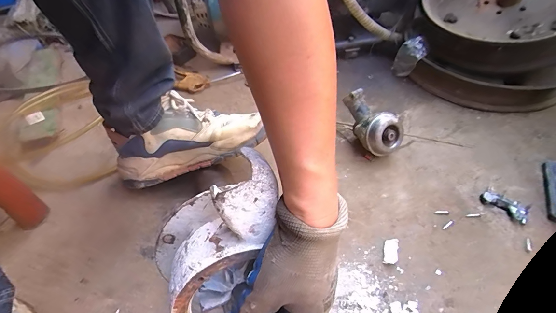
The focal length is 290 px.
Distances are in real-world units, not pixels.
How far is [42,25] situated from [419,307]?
114.5 cm

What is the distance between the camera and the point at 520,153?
0.530 metres

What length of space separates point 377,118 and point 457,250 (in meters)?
0.234

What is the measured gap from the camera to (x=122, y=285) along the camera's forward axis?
410mm

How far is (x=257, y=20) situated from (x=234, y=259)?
0.197 m

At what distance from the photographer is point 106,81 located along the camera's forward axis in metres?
0.378

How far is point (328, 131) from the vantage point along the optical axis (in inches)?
8.94

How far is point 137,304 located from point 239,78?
520mm

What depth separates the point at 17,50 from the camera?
0.808 m

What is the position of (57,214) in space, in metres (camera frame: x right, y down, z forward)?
(-0.373, 0.098, 0.493)

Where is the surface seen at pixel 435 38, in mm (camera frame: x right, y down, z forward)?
(333, -249, 619)

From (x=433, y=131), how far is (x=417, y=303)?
339mm

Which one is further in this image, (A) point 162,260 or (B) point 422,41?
(B) point 422,41

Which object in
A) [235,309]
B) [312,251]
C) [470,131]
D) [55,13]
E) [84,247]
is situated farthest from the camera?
[470,131]

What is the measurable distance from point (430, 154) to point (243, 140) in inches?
13.74

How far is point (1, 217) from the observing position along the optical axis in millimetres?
577

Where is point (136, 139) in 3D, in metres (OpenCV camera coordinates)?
(-0.212, -0.026, 0.438)

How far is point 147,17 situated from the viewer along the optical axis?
0.353 metres

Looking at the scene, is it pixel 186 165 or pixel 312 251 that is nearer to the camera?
pixel 312 251

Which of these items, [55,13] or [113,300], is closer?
[55,13]

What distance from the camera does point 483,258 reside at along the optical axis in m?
0.410

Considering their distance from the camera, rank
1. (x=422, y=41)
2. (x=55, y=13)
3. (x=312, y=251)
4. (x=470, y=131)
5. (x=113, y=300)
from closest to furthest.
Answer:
(x=312, y=251) < (x=55, y=13) < (x=113, y=300) < (x=470, y=131) < (x=422, y=41)

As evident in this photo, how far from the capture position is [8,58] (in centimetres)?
78.8
